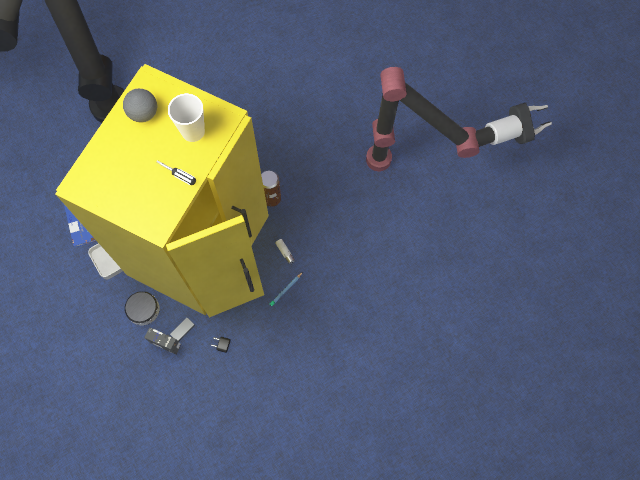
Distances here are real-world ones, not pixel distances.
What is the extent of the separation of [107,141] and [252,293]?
1.912 feet

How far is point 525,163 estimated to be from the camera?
2.021m

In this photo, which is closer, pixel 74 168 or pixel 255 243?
pixel 74 168

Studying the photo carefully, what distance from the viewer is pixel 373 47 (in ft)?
7.043

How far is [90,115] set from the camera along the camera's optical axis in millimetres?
2065

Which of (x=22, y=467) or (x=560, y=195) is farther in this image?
(x=560, y=195)

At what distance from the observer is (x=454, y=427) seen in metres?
1.778

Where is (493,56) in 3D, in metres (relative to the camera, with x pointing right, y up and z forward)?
(0.521, 0.552, 2.138)

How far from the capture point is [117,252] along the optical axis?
1.648 m

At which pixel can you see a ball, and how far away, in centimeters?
(140,105), 138.1 centimeters

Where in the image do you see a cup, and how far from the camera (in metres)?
(187,113), 1.407 metres

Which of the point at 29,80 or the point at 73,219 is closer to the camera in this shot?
the point at 73,219

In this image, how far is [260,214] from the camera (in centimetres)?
186.9

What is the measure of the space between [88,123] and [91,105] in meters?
0.054

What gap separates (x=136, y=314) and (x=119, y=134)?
577 mm

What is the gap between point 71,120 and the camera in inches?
81.09

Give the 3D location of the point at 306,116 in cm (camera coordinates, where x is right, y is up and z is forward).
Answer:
(-3.9, 35.9, 206.8)

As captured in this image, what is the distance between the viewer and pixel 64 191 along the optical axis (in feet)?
4.547

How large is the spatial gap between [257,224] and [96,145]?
0.565 m
